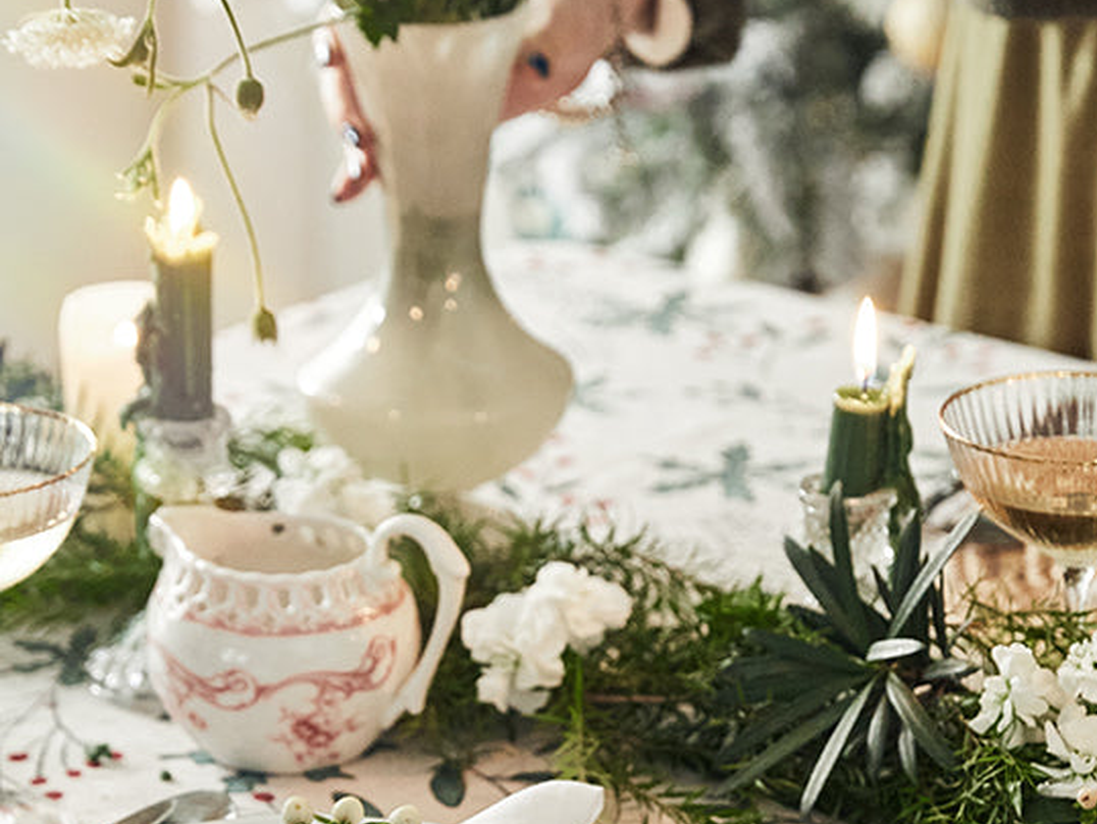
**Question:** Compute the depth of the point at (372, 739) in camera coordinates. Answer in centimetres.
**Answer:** 124.9

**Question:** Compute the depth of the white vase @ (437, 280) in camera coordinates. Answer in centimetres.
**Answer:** 137.3

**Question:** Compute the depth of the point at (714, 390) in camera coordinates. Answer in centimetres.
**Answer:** 167.7

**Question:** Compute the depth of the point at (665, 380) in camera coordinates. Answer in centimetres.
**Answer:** 169.6

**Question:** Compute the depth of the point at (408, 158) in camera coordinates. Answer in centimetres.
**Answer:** 135.5

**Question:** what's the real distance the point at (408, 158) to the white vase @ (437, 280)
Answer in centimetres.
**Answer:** 5.3

